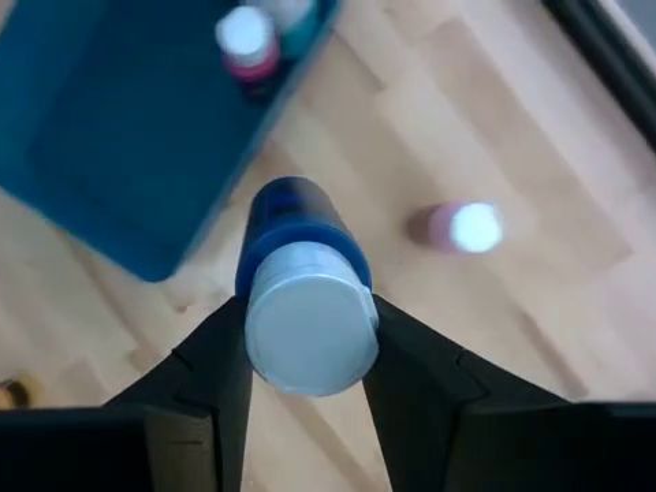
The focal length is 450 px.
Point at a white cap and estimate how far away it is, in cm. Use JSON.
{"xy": [476, 223], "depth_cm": 23.8}
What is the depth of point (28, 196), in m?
0.304
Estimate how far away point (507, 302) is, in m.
0.334
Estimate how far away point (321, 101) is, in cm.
34.0
